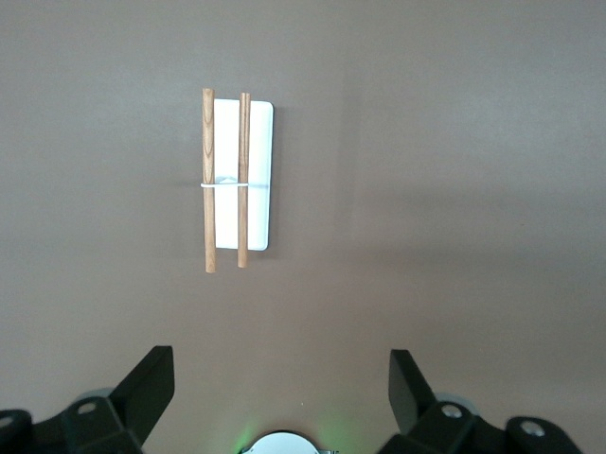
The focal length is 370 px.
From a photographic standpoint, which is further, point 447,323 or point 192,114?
point 447,323

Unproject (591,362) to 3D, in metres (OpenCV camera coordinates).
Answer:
(0.516, 0.238, 0.658)

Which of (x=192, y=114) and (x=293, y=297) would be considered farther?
(x=293, y=297)

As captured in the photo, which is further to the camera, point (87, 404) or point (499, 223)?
point (499, 223)

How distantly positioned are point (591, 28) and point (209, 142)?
57.9 centimetres

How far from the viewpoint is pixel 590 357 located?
65.6 cm

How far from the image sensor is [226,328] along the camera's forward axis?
66.0 centimetres

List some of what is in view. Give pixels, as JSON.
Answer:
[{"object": "rack", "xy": [238, 179]}]

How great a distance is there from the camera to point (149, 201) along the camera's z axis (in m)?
0.611

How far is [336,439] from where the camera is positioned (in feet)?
2.320

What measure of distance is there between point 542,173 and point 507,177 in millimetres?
56

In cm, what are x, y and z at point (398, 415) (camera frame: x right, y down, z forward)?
(3.4, 6.8, 13.5)

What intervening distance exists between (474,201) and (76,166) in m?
0.659

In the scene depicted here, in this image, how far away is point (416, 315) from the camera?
0.646 meters

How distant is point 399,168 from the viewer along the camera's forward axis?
591 mm

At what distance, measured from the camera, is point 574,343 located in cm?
65.1

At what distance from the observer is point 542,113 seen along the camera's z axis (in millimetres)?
567

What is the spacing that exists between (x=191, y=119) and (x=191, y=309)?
12.85 inches
